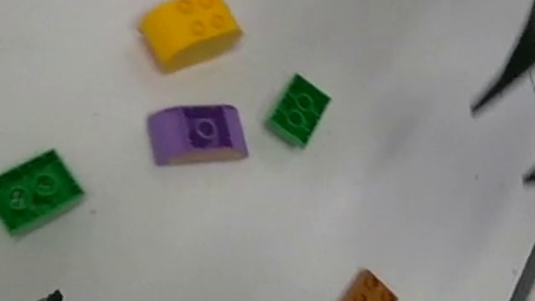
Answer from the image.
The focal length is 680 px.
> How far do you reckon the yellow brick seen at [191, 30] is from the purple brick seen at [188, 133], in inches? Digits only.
2.6
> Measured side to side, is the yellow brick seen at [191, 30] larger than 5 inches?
No.
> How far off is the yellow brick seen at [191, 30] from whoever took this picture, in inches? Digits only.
16.6
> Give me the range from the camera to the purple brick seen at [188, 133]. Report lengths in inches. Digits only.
16.4
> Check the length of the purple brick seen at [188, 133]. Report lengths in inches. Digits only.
2.3
